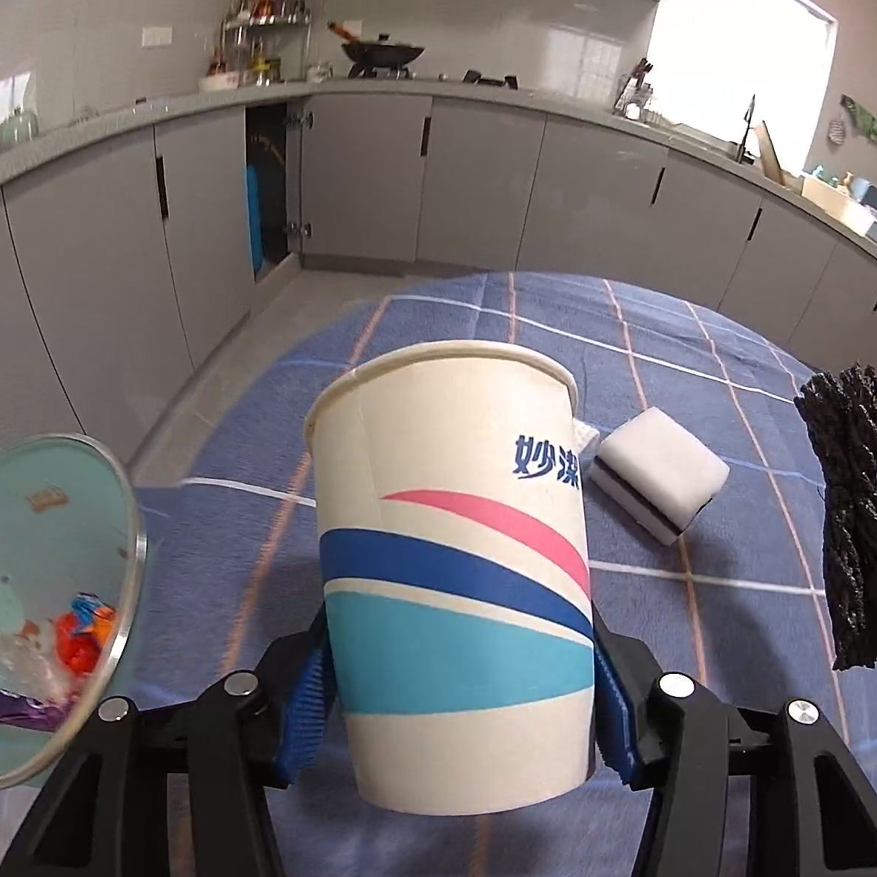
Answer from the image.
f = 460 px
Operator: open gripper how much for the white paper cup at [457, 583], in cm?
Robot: 5.2 cm.
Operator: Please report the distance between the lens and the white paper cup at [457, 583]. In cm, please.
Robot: 7.6 cm.
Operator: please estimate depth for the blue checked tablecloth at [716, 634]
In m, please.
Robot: 0.173 m.
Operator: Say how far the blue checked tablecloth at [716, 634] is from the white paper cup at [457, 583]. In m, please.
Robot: 0.160 m.
